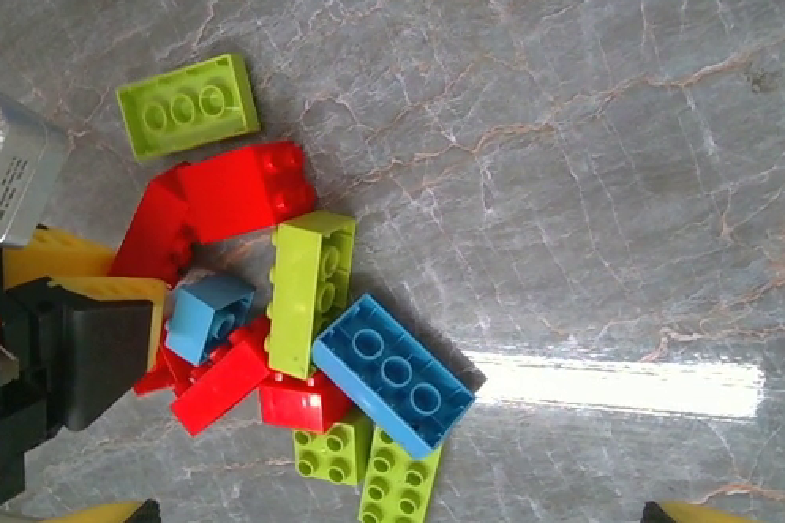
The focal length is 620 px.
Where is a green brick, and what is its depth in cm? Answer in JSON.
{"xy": [195, 105], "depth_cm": 26.1}
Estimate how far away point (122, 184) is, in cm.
30.4
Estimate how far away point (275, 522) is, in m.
0.333
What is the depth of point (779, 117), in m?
0.196
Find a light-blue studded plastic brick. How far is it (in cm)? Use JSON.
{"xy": [378, 364], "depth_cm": 25.4}
